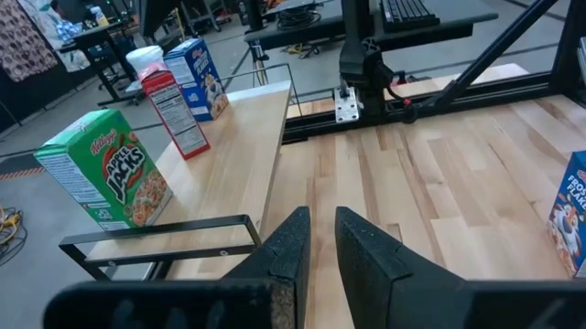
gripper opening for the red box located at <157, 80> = 3.7cm
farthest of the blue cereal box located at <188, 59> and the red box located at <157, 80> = the blue cereal box
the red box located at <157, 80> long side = 13.3cm
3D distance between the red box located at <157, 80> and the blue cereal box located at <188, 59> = 10.9cm
